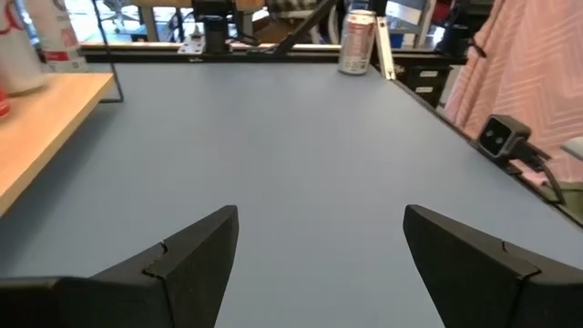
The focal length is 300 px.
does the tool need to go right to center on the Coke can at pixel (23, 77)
no
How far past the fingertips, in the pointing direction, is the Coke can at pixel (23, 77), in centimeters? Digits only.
27.6
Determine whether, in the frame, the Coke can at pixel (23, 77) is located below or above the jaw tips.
above
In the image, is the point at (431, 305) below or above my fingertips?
below
